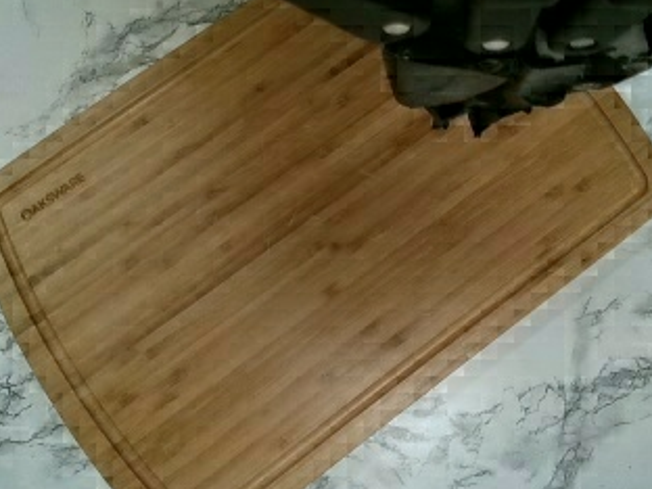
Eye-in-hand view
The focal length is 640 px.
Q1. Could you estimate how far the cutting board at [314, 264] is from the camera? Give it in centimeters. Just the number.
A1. 42.6

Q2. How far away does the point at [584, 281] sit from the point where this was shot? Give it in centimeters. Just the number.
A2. 42.5

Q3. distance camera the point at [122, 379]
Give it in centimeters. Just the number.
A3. 42.2

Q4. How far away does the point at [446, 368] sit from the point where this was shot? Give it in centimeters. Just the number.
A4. 41.1

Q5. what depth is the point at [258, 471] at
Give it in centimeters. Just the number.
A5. 40.5

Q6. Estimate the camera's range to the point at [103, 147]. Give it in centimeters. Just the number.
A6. 45.5

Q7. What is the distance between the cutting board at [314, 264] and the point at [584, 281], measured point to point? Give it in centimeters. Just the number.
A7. 18.0

